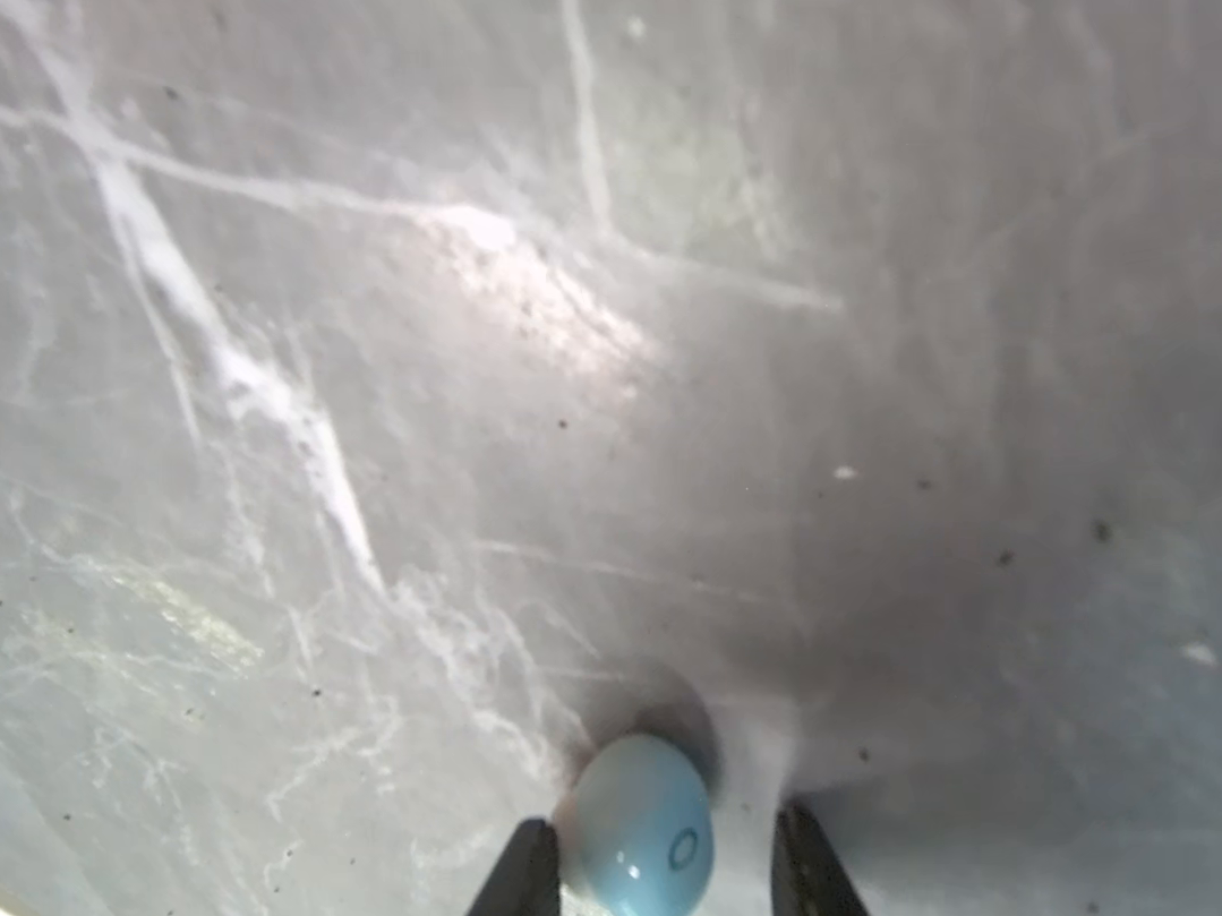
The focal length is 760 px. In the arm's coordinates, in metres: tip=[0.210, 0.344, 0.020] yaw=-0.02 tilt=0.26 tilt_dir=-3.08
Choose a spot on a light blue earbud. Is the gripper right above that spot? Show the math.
Light blue earbud: at (644, 848)
Going straight down, the gripper lands at: (657, 851)
Offset right in the image ≈ 0.000 m
Offset up in the image ≈ 0.009 m
Image right, in the arm's axes = (cos(yaw), sin(yaw)) = (cos(-0.02), sin(-0.02)) = (1.000, -0.020)
Image up, in the arm's axes = (-sin(yaw), cos(yaw)) = (0.020, 1.000)
Move = offset right * image right + offset up * image up = 0.000 * (1.000, -0.020) + 0.009 * (0.020, 1.000) = (0.000, 0.009) m
New position = tip + move = (0.210, 0.344) + (0.000, 0.009) = (0.210, 0.353) m
Length of the move = sqrt(0.000^2 + 0.009^2) = 0.009 m
Lined up (within 0.02 m)? 0.009 < 0.02, so yes
